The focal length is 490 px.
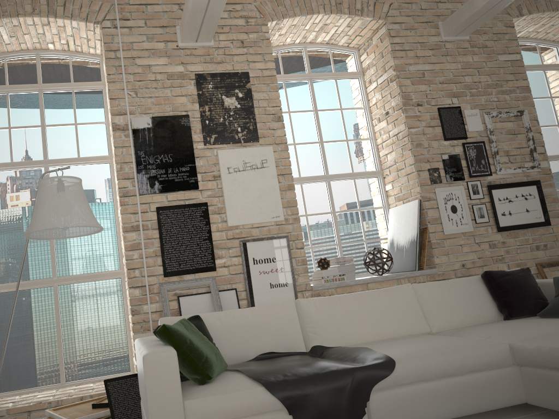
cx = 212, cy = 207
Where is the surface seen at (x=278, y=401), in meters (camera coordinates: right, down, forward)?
(0.34, 0.99, 2.49)

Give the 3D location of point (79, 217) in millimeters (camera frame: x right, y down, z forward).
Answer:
(-744, 61, 2723)

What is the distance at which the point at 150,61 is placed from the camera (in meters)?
4.98

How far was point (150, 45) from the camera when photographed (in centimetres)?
502

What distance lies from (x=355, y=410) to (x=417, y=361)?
466 mm

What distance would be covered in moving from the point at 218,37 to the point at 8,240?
307 centimetres

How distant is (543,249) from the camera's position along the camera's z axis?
215 inches

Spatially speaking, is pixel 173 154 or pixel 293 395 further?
pixel 173 154

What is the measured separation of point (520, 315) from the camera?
3525 millimetres

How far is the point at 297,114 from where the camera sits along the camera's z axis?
5971 mm

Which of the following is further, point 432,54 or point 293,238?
point 432,54

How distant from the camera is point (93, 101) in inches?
217

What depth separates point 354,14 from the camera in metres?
5.56

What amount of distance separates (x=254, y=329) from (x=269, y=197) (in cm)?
187

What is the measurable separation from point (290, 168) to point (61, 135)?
2.52 meters

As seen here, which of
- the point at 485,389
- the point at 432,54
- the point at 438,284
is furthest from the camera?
the point at 432,54

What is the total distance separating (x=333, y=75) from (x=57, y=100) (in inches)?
133

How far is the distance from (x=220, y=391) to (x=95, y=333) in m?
2.87

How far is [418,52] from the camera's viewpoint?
564 centimetres

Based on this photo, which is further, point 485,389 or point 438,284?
point 438,284

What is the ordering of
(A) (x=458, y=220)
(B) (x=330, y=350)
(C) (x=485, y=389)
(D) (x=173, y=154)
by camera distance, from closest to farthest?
(C) (x=485, y=389)
(B) (x=330, y=350)
(D) (x=173, y=154)
(A) (x=458, y=220)

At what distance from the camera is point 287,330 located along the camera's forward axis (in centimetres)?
336

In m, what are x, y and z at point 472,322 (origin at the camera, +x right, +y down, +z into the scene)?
(1.92, 0.85, 3.59)
